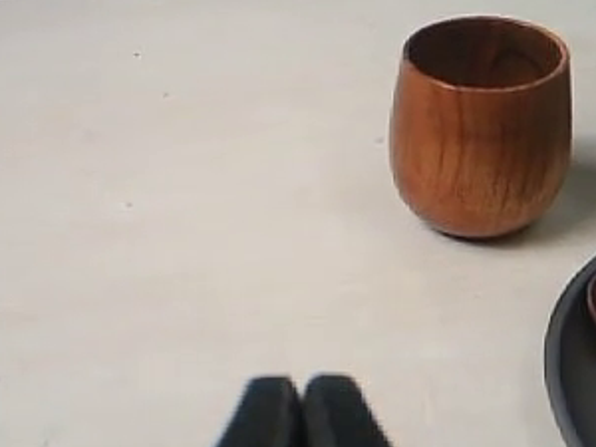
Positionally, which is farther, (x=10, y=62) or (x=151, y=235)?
(x=10, y=62)

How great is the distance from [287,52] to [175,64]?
6.5 centimetres

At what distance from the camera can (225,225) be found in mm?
436

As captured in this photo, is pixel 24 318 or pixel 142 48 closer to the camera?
pixel 24 318

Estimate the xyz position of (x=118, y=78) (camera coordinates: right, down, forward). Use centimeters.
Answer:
(-10.3, -8.3, 55.4)

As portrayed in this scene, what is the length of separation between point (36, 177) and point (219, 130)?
95 millimetres

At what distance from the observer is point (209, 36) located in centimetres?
59.2

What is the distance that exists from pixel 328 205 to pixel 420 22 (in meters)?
0.198

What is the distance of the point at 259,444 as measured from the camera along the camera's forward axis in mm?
97

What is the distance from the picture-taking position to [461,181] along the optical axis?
386 millimetres

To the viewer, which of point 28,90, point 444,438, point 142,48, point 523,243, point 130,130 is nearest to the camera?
point 444,438

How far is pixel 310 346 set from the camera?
1.218 feet

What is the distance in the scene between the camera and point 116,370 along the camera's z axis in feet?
1.198

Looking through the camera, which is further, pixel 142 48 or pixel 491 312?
pixel 142 48

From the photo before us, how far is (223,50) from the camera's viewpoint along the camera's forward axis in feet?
1.889

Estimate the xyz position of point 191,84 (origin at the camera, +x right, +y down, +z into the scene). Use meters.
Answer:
(-0.059, -0.078, 0.543)

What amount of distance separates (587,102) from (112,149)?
0.246 m

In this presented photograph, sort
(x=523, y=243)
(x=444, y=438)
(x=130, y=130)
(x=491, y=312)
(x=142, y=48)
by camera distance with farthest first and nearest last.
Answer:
1. (x=142, y=48)
2. (x=130, y=130)
3. (x=523, y=243)
4. (x=491, y=312)
5. (x=444, y=438)

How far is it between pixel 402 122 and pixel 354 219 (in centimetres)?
5.8

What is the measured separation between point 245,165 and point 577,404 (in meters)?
0.206

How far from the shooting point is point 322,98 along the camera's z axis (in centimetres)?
52.4

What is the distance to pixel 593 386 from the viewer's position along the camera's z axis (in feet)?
1.113

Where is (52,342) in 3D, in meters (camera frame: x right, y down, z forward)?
(-0.095, 0.046, 0.380)
